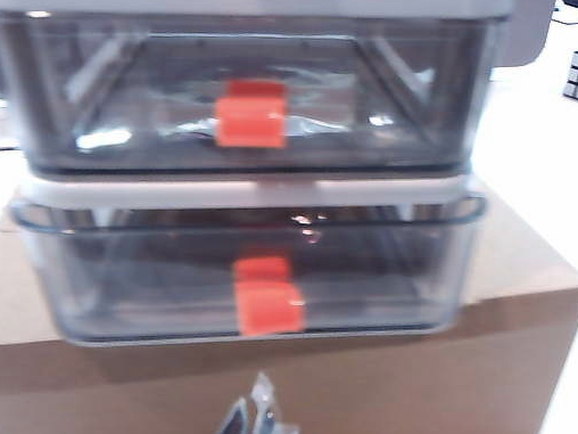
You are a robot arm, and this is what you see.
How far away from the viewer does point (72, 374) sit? about 17.6 cm
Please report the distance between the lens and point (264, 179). about 14.2 cm
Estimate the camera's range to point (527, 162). about 52.2 cm
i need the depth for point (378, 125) about 14.1 cm
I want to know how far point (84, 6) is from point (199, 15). about 2.6 cm
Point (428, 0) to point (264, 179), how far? about 6.0 cm
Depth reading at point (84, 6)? about 11.9 cm
